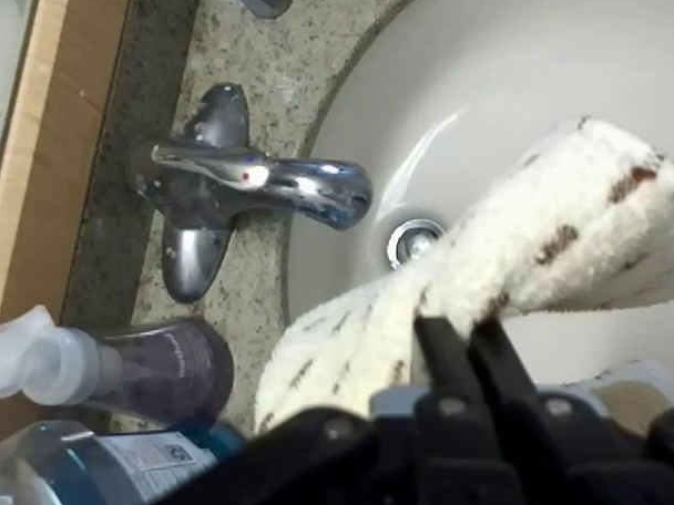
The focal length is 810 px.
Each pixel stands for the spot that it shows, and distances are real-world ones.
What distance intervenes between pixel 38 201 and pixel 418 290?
1.226 ft

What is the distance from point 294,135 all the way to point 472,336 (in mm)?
430

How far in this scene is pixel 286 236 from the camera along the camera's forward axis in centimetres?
57.3

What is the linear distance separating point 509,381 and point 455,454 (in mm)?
33

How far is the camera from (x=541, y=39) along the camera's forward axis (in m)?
0.568

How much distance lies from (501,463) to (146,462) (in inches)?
13.91

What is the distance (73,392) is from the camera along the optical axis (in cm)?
43.3

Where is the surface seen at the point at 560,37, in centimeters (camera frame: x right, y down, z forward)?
(15.1, -14.6, 56.3)

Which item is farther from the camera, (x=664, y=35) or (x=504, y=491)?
(x=664, y=35)

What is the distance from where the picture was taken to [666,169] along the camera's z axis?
6.36 inches

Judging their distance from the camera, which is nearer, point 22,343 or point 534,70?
point 22,343

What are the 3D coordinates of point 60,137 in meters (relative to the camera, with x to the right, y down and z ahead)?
(-0.170, -0.070, 0.497)

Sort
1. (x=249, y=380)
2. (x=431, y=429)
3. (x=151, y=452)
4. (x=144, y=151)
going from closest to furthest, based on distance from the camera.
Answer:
1. (x=431, y=429)
2. (x=151, y=452)
3. (x=144, y=151)
4. (x=249, y=380)

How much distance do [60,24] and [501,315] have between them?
405 millimetres

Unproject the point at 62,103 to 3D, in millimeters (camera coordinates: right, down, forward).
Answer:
(-168, -91, 496)

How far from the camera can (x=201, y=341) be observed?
54.0 cm

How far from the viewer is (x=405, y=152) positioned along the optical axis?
0.594 m

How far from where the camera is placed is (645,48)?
53.9 centimetres

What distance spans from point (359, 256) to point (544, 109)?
163 millimetres

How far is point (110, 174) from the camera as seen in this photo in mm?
547

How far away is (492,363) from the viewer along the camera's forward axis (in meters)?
0.149

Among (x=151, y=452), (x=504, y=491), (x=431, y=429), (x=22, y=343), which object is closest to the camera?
(x=504, y=491)

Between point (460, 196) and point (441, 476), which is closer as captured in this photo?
point (441, 476)
